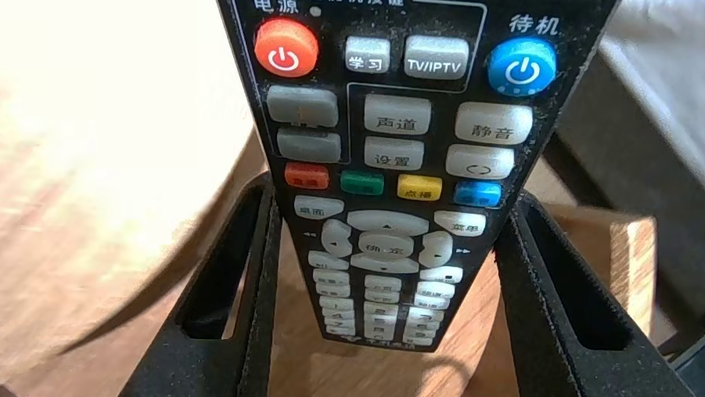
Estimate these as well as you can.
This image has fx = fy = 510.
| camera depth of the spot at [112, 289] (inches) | 7.4 |
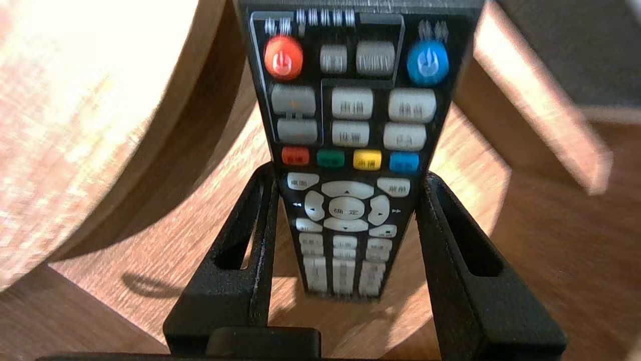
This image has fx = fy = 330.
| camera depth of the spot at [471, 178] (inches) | 7.9 |
